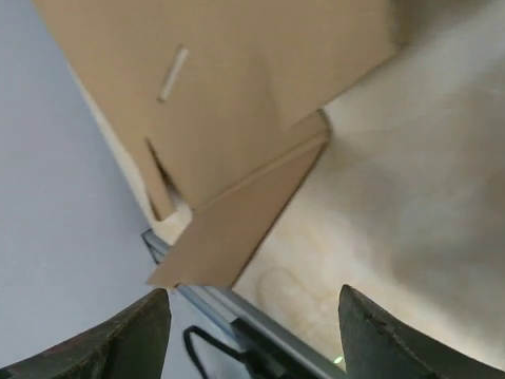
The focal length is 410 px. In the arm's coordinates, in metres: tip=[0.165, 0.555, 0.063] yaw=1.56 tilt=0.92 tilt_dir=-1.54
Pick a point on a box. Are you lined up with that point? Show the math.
Box: pixel (210, 77)
Spot straight below the gripper: (339, 239)
Offset right in the image ≈ -0.081 m
Offset up in the image ≈ 0.033 m
Image right, in the arm's axes = (cos(yaw), sin(yaw)) = (cos(1.56), sin(1.56)) = (0.011, 1.000)
Image up, in the arm's axes = (-sin(yaw), cos(yaw)) = (-1.000, 0.011)
Move = offset right × image right + offset up × image up = -0.081 × (0.011, 1.000) + 0.033 × (-1.000, 0.011) = (-0.034, -0.081) m
Target = tip + move = (0.165, 0.555) + (-0.034, -0.081) = (0.131, 0.474) m
Distance to move = √((-0.034)² + (-0.081)²) = 0.088 m
Lined up (within 0.02 m)? 0.088 ≥ 0.02, so no
